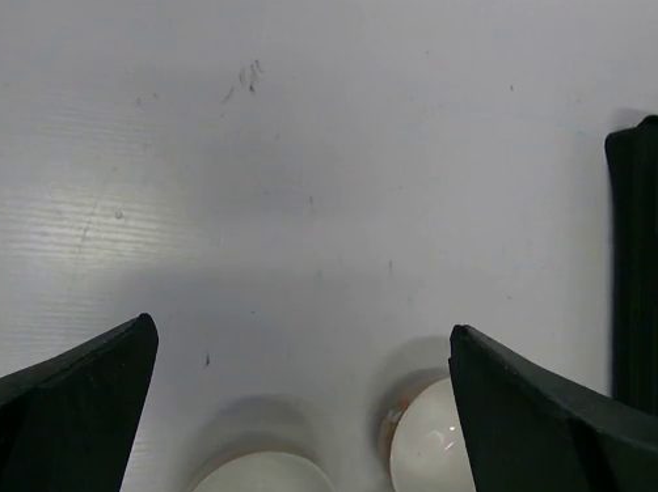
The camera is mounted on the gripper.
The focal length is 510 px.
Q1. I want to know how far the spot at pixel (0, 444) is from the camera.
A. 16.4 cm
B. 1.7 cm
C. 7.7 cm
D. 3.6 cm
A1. C

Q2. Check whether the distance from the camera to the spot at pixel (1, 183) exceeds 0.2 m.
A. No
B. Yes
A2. B

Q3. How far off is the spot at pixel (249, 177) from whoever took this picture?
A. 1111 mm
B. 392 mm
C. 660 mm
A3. B

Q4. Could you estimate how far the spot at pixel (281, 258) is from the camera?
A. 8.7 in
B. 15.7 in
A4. B

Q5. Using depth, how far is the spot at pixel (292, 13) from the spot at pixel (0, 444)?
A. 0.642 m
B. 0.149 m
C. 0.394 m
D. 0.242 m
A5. C

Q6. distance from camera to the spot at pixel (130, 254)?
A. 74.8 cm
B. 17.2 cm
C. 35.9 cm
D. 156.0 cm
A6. C

